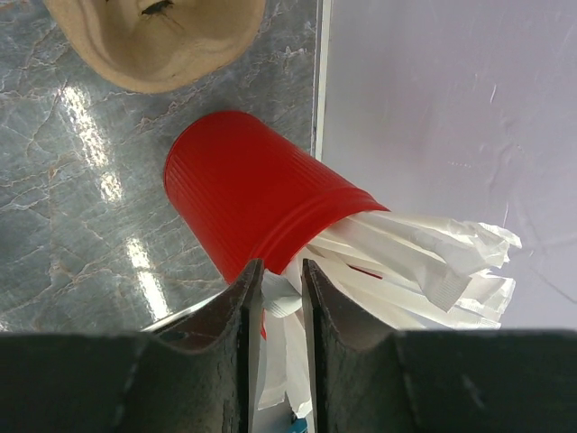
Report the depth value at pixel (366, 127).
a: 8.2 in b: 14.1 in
b: 14.1 in
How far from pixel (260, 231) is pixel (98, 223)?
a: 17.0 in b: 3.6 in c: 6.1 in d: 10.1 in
c: 6.1 in
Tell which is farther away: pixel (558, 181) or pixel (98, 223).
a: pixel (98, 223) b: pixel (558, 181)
a: pixel (98, 223)
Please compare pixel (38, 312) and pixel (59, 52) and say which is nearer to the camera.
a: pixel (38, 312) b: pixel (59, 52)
b: pixel (59, 52)
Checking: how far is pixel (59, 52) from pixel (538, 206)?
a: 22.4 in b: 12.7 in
b: 12.7 in
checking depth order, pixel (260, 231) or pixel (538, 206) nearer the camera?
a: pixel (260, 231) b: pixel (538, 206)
a: pixel (260, 231)
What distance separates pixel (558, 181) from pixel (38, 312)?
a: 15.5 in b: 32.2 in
a: 15.5 in
